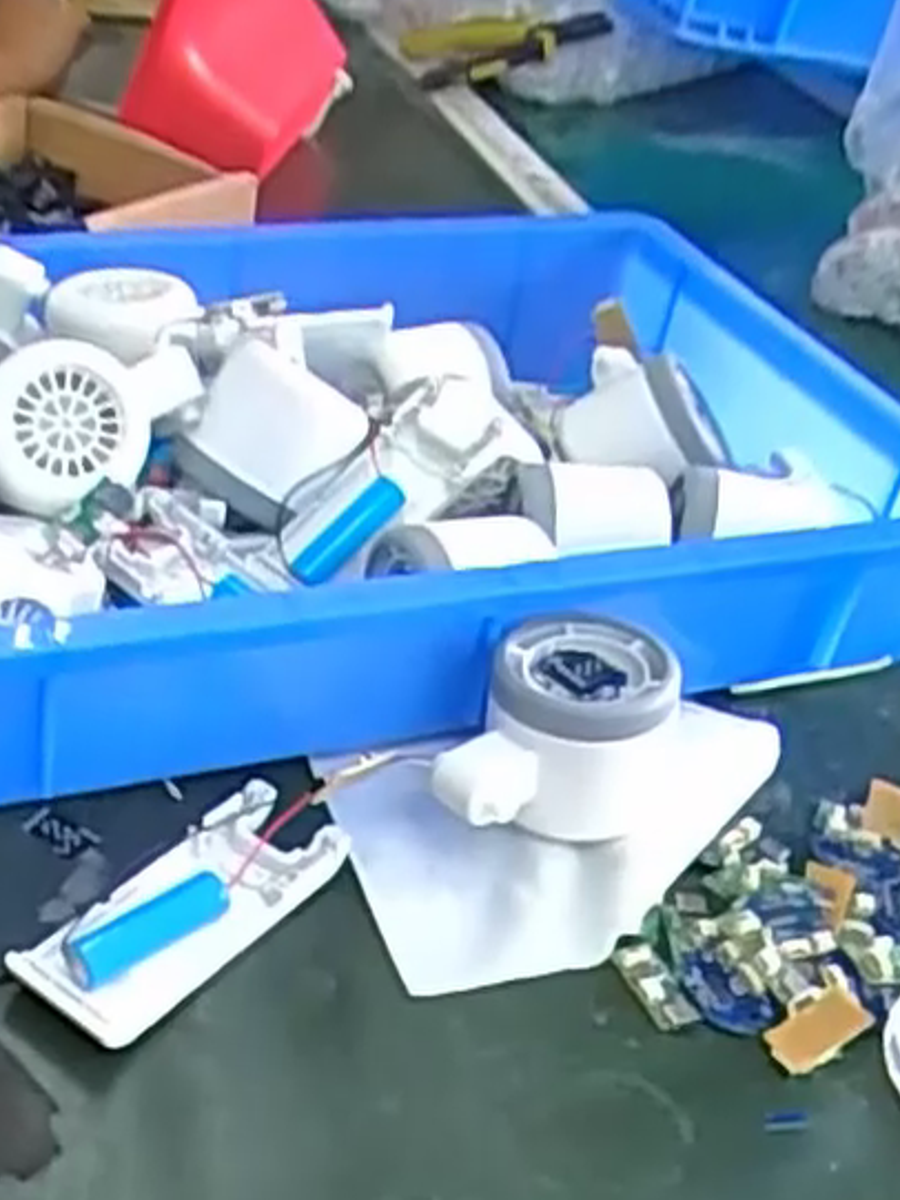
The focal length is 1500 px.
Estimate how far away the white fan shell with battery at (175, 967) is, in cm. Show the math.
Edge pixels: (61, 1017), (333, 824)
Physical span: about 9.6 cm
Apparent span = sqrt((333 - 61)^2 + (1017 - 824)^2) = 334 px
Distance = focal length * physical span / apparent span = 1500 * 9.6 / 334 = 43.1 cm
